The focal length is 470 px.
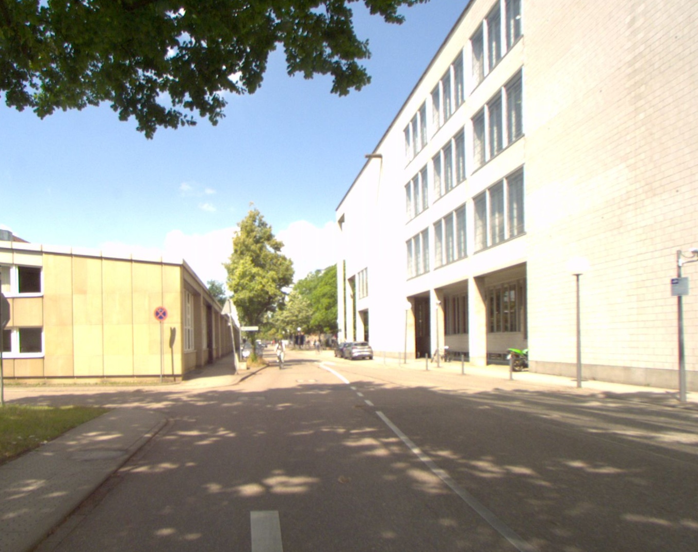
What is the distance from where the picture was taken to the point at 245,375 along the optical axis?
21.1 meters

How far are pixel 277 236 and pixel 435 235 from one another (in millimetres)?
10836

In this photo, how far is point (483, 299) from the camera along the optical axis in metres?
26.9

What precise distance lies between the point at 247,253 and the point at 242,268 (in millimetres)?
4608

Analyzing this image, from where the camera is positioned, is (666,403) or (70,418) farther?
(666,403)

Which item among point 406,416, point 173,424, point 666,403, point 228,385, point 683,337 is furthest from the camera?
point 228,385

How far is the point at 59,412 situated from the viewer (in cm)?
1003

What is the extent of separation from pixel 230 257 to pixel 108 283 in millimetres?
14182

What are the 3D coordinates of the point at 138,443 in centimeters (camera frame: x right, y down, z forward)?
(-350, 275, 700)

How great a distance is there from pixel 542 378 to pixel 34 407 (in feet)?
59.5

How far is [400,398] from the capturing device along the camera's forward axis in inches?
537

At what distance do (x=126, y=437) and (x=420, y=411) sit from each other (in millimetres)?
6547

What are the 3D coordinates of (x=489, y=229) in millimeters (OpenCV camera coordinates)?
(6489, -2096, 25633)

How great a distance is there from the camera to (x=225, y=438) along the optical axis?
773 centimetres

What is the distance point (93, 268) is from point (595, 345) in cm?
1867

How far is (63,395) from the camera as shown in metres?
13.9

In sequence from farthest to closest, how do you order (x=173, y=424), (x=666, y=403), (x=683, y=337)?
(x=683, y=337), (x=666, y=403), (x=173, y=424)

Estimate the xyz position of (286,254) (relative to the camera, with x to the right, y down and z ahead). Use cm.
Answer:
(-496, -157, 3605)

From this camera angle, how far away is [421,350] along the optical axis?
42.0 meters

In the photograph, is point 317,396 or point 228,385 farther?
point 228,385

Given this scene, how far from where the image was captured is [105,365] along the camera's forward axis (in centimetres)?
1709

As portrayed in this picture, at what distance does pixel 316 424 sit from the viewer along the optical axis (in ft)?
30.2

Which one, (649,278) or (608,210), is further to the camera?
(608,210)
